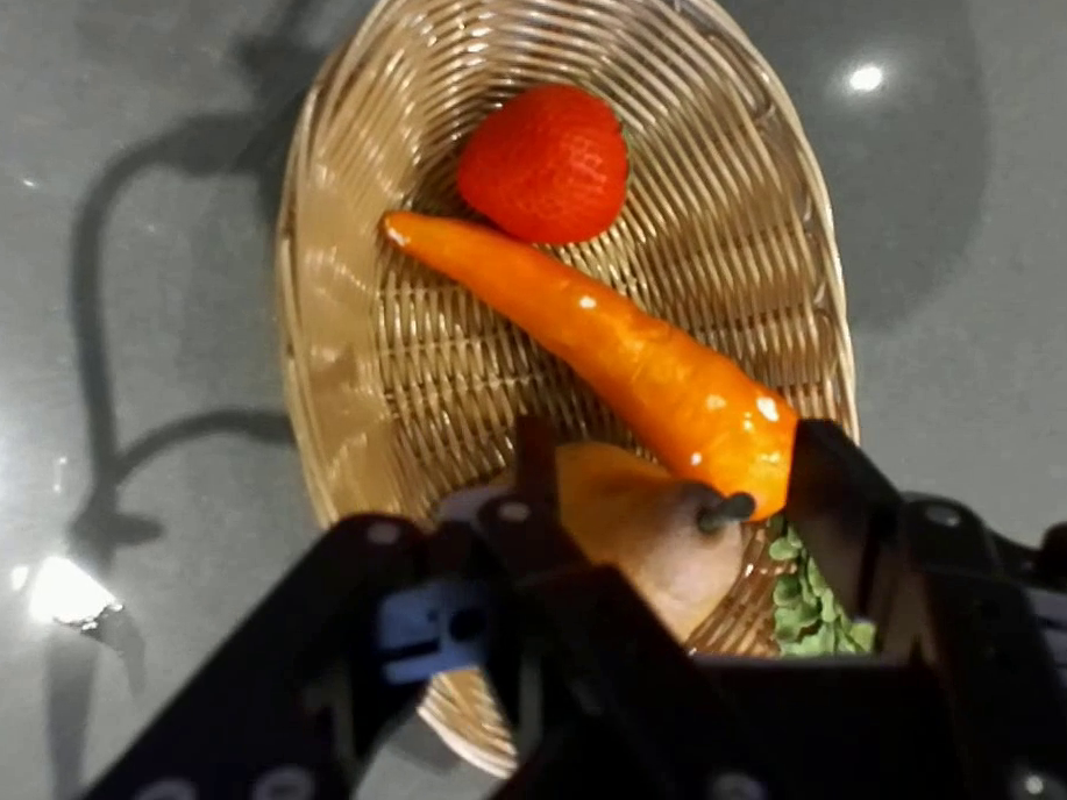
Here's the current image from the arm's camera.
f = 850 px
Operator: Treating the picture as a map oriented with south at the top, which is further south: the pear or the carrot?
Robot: the carrot
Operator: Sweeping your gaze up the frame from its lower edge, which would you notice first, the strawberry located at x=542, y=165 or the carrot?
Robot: the carrot
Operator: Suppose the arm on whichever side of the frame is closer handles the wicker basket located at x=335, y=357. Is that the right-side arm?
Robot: no
